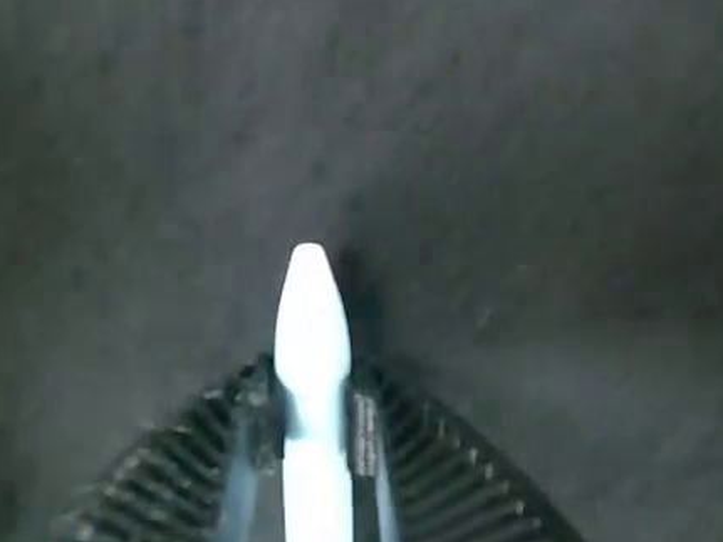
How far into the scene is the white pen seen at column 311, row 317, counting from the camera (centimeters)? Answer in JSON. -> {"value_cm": 11.7}
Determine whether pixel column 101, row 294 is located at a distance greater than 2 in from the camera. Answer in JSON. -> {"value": true}
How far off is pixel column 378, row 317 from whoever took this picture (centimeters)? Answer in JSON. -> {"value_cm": 12.2}
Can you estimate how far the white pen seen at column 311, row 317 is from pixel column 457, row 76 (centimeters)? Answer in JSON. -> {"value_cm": 4.2}
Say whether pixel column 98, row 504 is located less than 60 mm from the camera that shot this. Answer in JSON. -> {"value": false}
